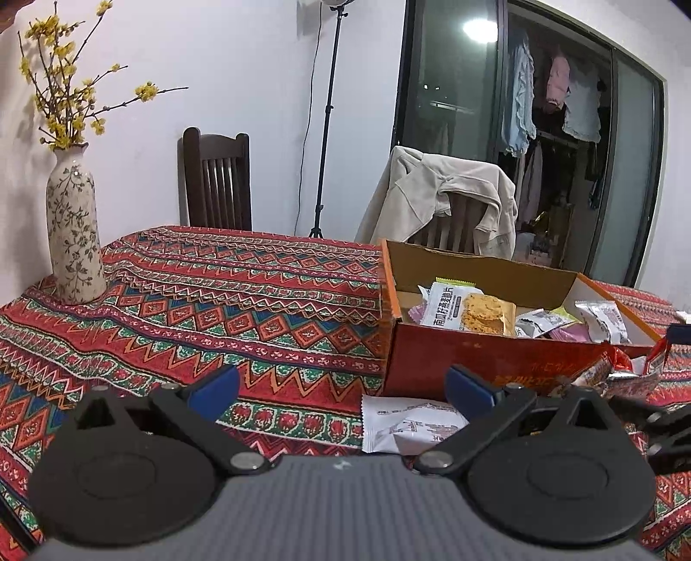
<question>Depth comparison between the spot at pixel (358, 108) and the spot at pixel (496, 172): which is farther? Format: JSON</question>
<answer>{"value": "spot at pixel (358, 108)"}</answer>
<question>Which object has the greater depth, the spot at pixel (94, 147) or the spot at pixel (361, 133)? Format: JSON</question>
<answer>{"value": "spot at pixel (361, 133)"}</answer>
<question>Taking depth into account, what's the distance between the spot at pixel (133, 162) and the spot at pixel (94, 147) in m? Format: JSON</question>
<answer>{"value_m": 0.123}</answer>
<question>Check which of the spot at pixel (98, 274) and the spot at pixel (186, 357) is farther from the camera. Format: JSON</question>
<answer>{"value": "spot at pixel (98, 274)"}</answer>
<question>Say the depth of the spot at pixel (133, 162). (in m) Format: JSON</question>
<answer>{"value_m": 0.516}</answer>
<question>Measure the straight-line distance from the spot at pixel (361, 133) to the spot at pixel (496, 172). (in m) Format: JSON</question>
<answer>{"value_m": 0.889}</answer>
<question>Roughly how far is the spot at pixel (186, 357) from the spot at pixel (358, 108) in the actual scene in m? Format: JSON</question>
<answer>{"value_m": 1.742}</answer>
